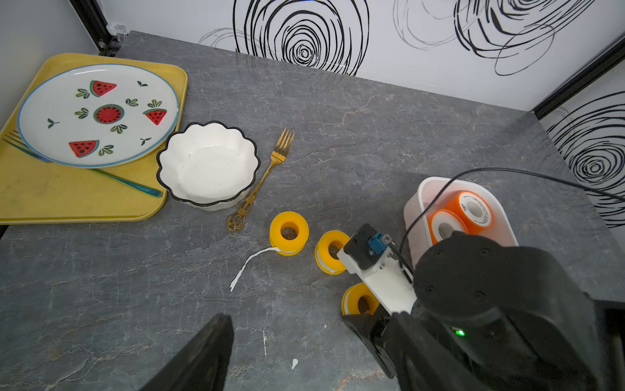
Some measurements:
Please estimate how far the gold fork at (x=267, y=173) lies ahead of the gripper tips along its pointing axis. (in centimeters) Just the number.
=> 29.9
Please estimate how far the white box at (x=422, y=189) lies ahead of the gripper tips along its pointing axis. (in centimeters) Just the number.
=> 27.3
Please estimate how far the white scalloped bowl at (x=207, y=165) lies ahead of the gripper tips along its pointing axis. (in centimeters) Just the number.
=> 27.9
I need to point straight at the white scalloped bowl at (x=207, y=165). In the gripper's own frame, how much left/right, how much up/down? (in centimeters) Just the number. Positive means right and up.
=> (-16.8, -3.0)
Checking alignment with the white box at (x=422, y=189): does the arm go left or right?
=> right
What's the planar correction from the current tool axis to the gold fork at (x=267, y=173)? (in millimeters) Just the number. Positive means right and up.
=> (-75, -51)
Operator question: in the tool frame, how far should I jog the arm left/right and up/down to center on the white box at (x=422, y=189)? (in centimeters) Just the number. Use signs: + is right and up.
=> (19.0, -6.9)
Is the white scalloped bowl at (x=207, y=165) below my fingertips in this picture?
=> no
